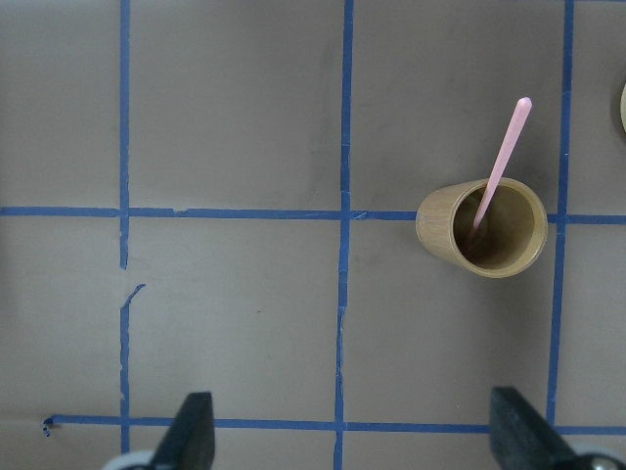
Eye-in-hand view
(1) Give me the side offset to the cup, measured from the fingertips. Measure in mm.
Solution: right 167 millimetres
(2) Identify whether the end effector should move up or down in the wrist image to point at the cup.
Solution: up
